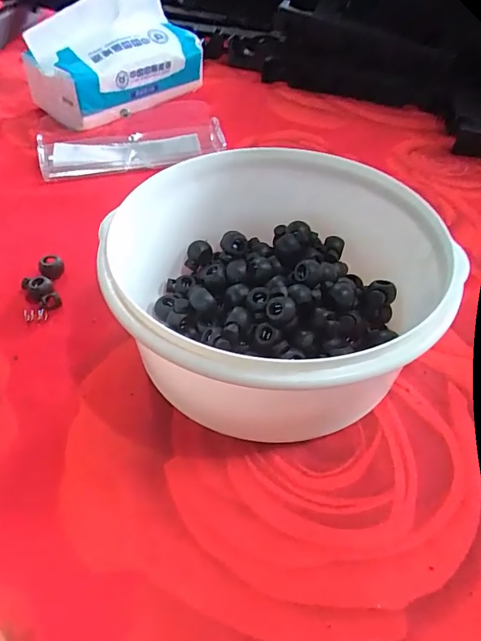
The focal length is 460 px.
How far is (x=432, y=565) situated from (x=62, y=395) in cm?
19.1

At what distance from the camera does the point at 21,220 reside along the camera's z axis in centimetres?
34.8

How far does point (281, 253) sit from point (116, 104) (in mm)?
272

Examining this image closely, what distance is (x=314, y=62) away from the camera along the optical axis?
20.75 inches

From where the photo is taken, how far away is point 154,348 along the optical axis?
0.18 m

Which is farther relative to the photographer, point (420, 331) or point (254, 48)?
point (254, 48)

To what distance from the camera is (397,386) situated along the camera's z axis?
24.4 centimetres

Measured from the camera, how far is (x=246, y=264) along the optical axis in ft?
0.88

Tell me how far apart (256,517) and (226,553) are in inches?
0.79

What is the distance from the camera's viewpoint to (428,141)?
0.44m

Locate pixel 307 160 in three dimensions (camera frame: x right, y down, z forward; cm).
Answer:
(3.8, -9.1, 26.4)

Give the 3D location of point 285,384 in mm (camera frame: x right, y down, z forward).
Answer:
(16, 23, 165)

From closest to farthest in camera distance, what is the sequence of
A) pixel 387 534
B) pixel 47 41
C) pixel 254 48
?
pixel 387 534, pixel 47 41, pixel 254 48

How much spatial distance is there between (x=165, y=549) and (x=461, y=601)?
11.9cm

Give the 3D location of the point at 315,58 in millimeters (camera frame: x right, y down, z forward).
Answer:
(85, -295, 525)

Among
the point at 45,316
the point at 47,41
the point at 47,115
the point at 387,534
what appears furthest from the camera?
the point at 47,115

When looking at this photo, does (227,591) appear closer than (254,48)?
Yes

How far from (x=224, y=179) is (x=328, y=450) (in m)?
0.16

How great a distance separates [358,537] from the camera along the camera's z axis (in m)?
0.20

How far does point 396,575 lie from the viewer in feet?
0.61

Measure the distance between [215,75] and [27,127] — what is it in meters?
0.22

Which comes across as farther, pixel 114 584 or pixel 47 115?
pixel 47 115

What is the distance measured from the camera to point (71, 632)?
0.569ft
